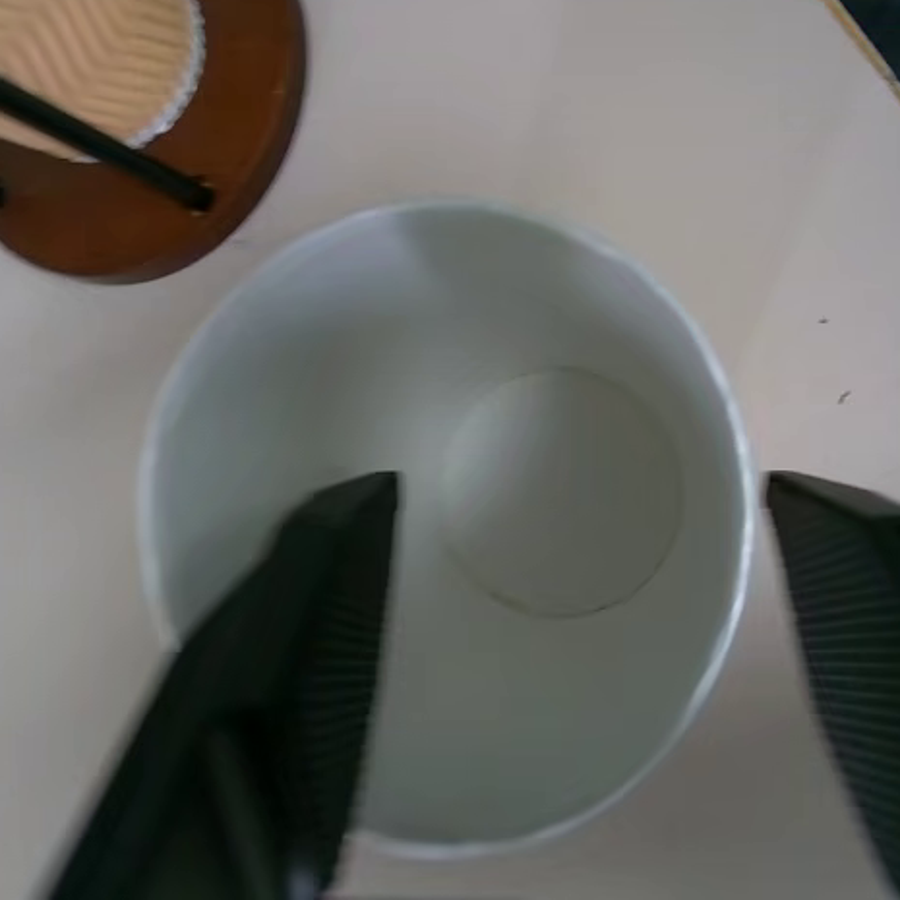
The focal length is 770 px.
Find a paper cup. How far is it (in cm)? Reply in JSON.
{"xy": [475, 349], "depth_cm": 14.5}
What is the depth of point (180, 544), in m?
0.096
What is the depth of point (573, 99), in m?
0.174
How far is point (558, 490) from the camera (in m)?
0.165
